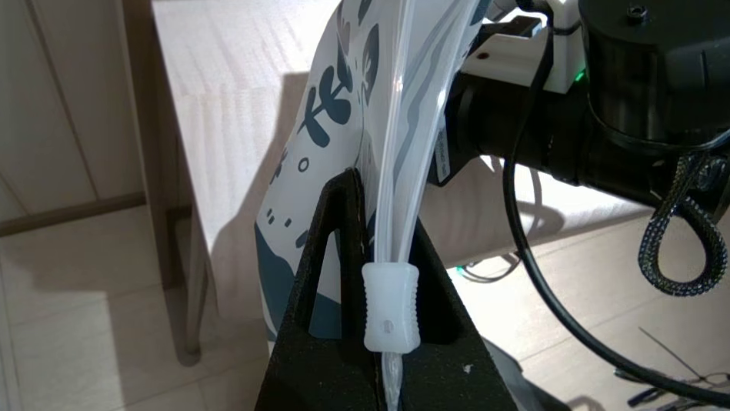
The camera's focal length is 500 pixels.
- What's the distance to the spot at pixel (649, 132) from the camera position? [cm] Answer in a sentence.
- Measured from the camera, the spot at pixel (649, 132) is 19.6 cm away.
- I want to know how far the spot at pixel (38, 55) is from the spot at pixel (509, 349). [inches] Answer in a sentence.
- In the real scene, the spot at pixel (38, 55) and the spot at pixel (509, 349) are separated by 41.9 in, point to point.
